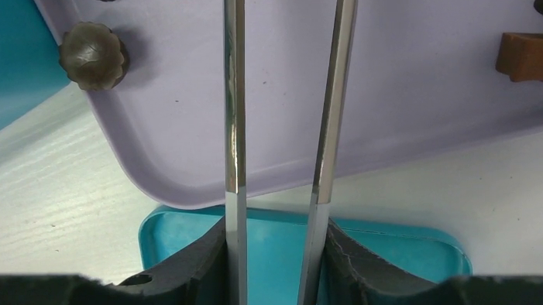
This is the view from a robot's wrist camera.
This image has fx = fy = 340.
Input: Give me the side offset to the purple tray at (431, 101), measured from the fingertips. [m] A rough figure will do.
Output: Right by 0.07 m.
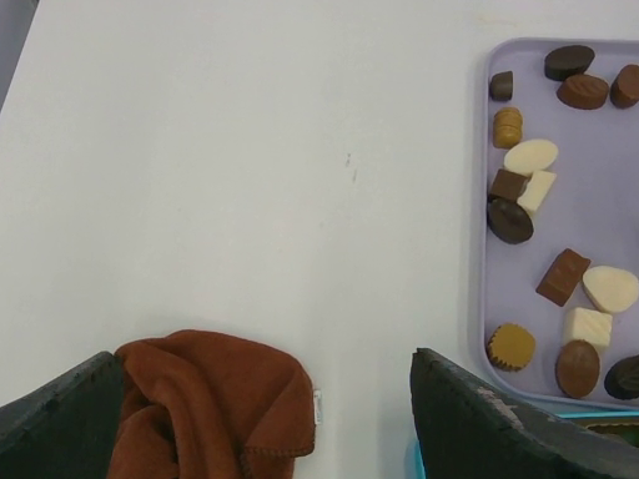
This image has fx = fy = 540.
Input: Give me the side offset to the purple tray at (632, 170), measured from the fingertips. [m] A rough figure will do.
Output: Right by 0.27 m.
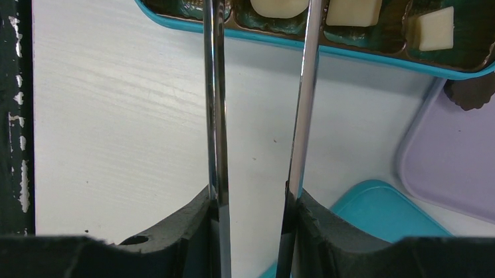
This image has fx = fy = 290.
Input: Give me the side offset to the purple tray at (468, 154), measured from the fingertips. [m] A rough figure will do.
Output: Right by 0.16 m.
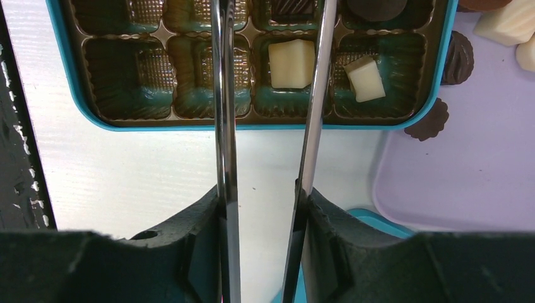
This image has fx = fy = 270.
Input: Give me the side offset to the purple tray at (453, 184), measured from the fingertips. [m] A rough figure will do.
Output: Right by 0.15 m.
